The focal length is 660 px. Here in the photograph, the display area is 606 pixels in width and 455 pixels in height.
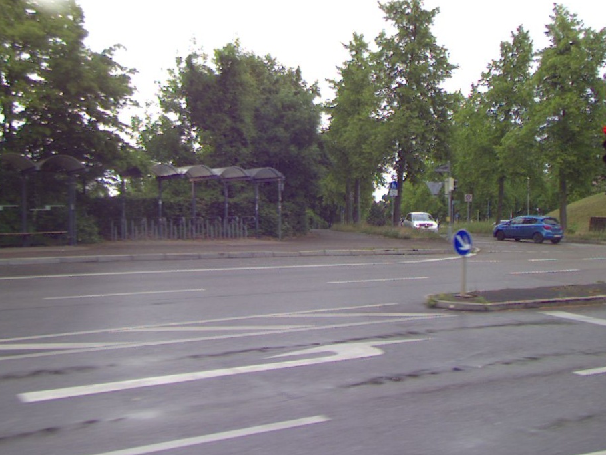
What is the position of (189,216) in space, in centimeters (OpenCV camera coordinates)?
(-464, -42, 2656)

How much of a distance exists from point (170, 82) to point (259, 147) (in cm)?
491

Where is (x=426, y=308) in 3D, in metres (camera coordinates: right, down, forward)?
(1.77, 1.12, 9.76)

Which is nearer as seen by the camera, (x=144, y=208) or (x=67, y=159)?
(x=67, y=159)

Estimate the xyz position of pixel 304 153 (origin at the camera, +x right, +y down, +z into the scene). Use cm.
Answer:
(0, -316, 2925)

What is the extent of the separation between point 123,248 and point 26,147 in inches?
236

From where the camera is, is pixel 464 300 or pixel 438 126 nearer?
pixel 464 300

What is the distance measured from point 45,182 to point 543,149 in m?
29.8

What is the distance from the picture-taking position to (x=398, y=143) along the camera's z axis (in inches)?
1401

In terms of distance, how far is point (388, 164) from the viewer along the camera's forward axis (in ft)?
114

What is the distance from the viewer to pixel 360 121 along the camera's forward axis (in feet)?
119

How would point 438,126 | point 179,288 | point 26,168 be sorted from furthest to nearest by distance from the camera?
1. point 438,126
2. point 26,168
3. point 179,288

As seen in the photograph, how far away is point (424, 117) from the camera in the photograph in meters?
35.0

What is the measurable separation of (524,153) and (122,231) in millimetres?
26312

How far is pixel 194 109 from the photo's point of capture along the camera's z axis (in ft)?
94.5

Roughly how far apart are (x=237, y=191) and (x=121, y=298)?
18.2 m

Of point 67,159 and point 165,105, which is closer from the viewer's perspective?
point 67,159

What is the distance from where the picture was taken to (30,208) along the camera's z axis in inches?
847

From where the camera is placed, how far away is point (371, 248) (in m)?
23.4

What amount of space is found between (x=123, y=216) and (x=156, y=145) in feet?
18.1

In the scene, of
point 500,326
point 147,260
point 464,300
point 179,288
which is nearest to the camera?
point 500,326

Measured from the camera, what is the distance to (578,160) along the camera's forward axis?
4037 cm

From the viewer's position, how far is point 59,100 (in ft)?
65.4
